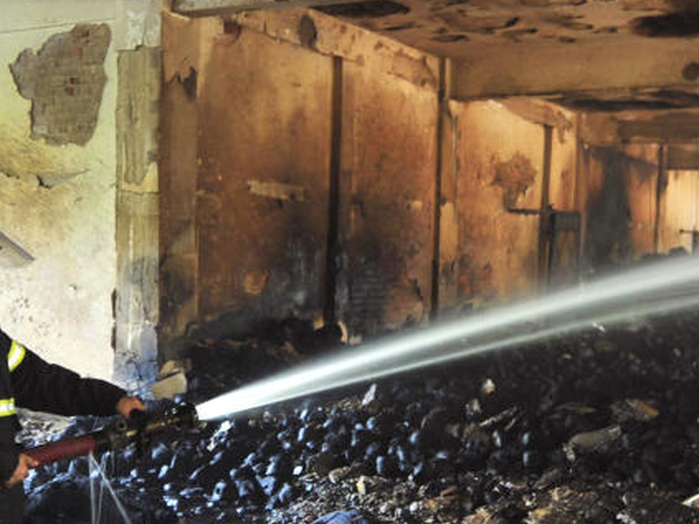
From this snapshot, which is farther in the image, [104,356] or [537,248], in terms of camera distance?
[537,248]

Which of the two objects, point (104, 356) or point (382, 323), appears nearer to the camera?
point (104, 356)

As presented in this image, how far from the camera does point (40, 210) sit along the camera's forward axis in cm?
762

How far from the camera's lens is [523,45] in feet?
31.8

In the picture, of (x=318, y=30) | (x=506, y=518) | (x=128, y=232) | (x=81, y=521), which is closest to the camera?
(x=506, y=518)

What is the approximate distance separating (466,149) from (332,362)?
13.8 ft

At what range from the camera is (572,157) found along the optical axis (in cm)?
1413

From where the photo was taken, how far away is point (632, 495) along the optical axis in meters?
5.33

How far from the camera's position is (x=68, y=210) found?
7467 millimetres

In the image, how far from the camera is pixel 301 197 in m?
8.47

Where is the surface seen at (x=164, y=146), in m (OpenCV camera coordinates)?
(-1.31, -0.82, 7.10)

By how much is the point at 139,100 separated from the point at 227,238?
125 cm

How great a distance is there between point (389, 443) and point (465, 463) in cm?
55

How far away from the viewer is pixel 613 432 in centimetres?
602

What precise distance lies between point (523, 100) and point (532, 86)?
245 cm

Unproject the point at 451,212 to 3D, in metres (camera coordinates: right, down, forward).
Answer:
(1.20, -0.56, 10.86)

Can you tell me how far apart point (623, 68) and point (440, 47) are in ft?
6.23

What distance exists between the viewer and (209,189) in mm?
7471

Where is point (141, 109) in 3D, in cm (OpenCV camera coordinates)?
(-147, -107, 710)

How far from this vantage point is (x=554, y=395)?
6.74 metres

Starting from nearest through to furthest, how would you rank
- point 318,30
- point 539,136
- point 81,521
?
point 81,521 → point 318,30 → point 539,136

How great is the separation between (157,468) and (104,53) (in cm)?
312
